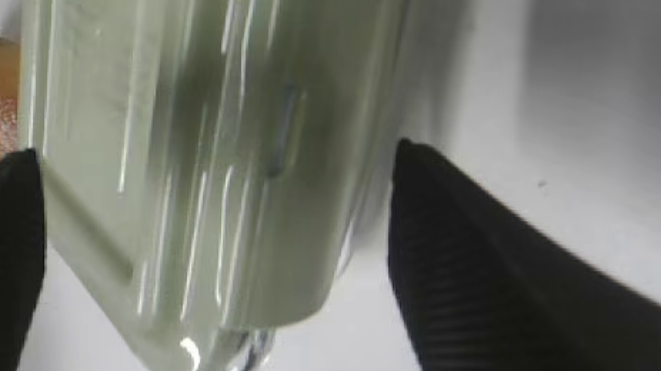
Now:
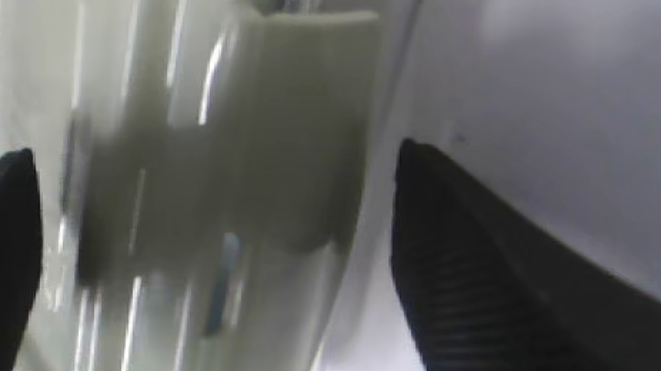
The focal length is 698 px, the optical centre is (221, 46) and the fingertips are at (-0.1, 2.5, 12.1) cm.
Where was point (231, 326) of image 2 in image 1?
[290, 166]
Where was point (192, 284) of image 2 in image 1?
[258, 131]
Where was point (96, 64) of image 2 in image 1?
out of view
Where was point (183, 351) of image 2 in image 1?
[249, 195]
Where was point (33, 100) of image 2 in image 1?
[97, 9]
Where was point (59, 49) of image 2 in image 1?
out of view
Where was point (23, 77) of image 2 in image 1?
out of view
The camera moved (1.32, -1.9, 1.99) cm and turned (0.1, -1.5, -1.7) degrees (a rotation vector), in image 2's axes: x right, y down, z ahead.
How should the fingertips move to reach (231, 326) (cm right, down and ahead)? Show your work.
Same point in image 1: (290, 166)
Lens distortion: small
Without the rotation = (290, 166) rotated by (-0.1, 1.5, 1.7) degrees = (305, 170)
Disparity in y = 170 - 326 = -156 px
Pixels from centre = 170 - 46 = 124 px
Depth = (focal length × move down - pixels from centre × move ahead) / disparity = (698 × (-1.9) - 124 × 1.99) / (-156) = (-1326.2 - 246.76) / (-156) = -1572.96 / (-156) = 10.1 cm
Right of the camera = (x - centre x) × depth / focal length = (231 - 221) × 10.1 / 698 = 0.1 cm
Down from the camera = (y - centre y) × depth / focal length = (326 - 46) × 10.1 / 698 = 4.1 cm
From the fingertips = (right, down, depth) - fingertips = (0.1, 4.1, 10.1) - (-0.1, 2.5, 12.1) = (0.2, 1.6, -2.0) cm
Between the fingers? yes
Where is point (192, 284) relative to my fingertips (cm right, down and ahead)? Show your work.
Same point in image 1: (258, 131)
Lens distortion: small
Without the rotation = (258, 131) rotated by (-0.1, 1.5, 1.7) degrees = (274, 134)
Disparity in y = 134 - 284 = -150 px
Pixels from centre = 134 - 46 = 88 px
Depth = (focal length × move down - pixels from centre × move ahead) / disparity = (698 × (-1.9) - 88 × 1.99) / (-150) = (-1326.2 - 175.12) / (-150) = -1501.32 / (-150) = 10.0 cm
Right of the camera = (x - centre x) × depth / focal length = (192 - 221) × 10.0 / 698 = -0.4 cm
Down from the camera = (y - centre y) × depth / focal length = (284 - 46) × 10.0 / 698 = 3.4 cm
From the fingertips = (right, down, depth) - fingertips = (-0.4, 3.4, 10.0) - (-0.1, 2.5, 12.1) = (-0.3, 0.9, -2.1) cm
Between the fingers? yes
